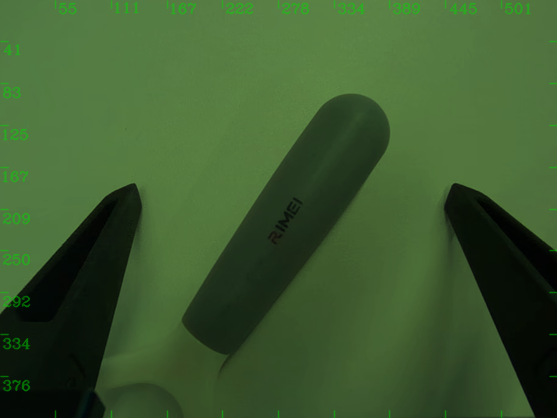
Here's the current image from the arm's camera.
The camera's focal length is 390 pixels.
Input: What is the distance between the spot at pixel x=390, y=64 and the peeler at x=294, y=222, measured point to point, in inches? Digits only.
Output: 2.9
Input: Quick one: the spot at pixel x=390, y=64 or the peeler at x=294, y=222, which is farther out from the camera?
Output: spot at pixel x=390, y=64
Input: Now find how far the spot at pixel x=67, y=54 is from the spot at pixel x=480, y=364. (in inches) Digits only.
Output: 7.1
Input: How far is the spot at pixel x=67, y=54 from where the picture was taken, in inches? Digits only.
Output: 5.6
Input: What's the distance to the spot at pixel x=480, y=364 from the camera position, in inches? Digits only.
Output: 5.1
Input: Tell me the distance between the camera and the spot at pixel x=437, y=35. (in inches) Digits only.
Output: 5.8
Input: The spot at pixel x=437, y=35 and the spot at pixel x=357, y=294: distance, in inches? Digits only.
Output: 3.9
